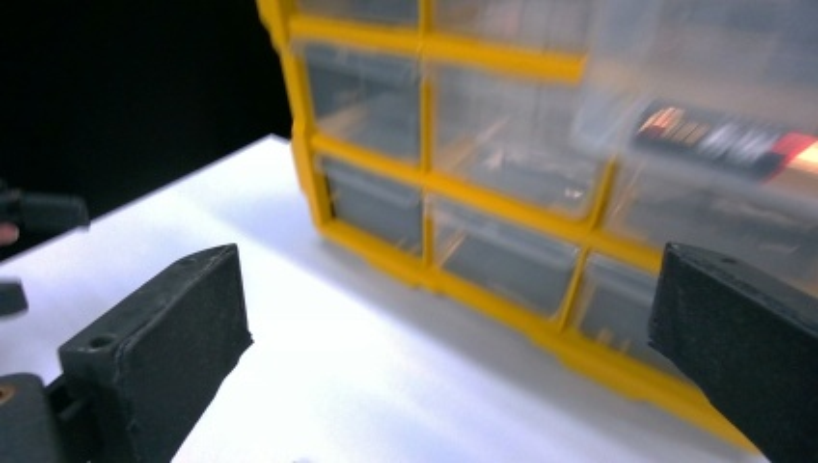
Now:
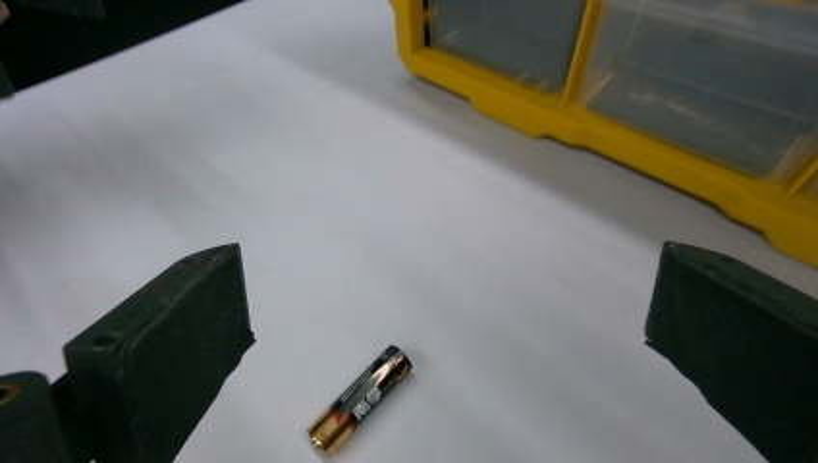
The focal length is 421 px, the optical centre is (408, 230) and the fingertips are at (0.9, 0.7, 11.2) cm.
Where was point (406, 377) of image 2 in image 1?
out of view
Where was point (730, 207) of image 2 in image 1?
[532, 338]
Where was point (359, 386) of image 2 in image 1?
out of view
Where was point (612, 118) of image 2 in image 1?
[457, 276]
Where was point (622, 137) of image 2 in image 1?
[464, 290]
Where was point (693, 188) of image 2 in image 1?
[509, 324]
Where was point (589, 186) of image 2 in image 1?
[447, 325]
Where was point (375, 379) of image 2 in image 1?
out of view
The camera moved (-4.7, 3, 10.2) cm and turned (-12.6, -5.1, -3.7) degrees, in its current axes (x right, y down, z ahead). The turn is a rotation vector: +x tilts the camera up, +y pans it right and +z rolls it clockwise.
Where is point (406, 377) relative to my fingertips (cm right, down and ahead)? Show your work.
Same point in image 1: out of view, so can't triangulate
Depth ≈ 18.3 cm
Right of the camera = (x - centre x) * depth / focal length = (406 - 408) * 18.3 / 421 = -0.1 cm
Down from the camera = (y - centre y) * depth / focal length = (377 - 230) * 18.3 / 421 = 6.4 cm
From the fingertips = (right, down, depth) - fingertips = (-0.1, 6.4, 18.3) - (0.9, 0.7, 11.2) = (-1.0, 5.7, 7.1) cm
If I closed now, would that point be between the fingertips? no
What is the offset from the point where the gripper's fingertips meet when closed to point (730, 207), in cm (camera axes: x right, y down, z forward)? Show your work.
Same point in image 1: (532, 338)
Lens distortion: small
Corrected for the turn = (532, 338) rotated by (12.6, 5.1, 3.7) degrees = (565, 254)
Shift in x = 565 - 730 = -165 px
Pixels from centre = 565 - 408 = 157 px
Depth = (focal length * move right - pixels from centre * move ahead) / shift = (421 * (-4.7) - 157 * 10.2) / (-165) = (-1978.7 - 1601.4) / (-165) = -3580.1 / (-165) = 21.7 cm
Right of the camera ≈ 16.8 cm
Down from the camera ≈ -1.2 cm
From the fingertips = (right, down, depth) - fingertips = (16.8, -1.2, 21.7) - (0.9, 0.7, 11.2) = (15.9, -1.9, 10.5) cm
If I closed now, would that point be between the fingertips? no
